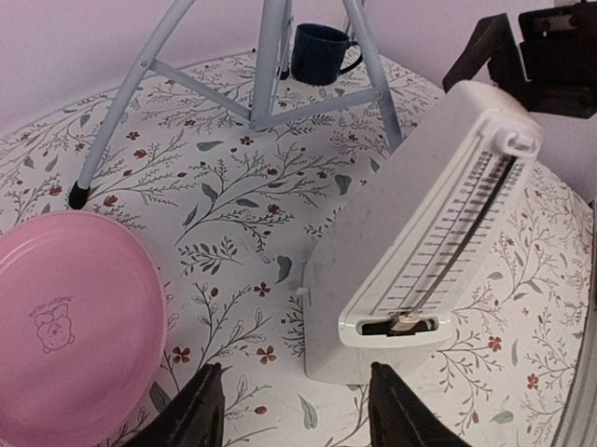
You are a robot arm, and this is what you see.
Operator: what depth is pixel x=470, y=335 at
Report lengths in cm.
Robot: Approximately 25.1 cm
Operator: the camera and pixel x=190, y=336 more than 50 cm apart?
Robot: No
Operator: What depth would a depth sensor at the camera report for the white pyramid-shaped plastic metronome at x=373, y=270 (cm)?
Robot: Approximately 15.0 cm
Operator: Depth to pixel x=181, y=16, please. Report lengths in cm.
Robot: Approximately 19.7 cm
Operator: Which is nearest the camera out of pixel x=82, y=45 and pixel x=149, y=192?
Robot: Pixel x=149, y=192
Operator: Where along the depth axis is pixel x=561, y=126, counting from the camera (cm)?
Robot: Approximately 48.0 cm
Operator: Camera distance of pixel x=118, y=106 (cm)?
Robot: Approximately 22.2 cm
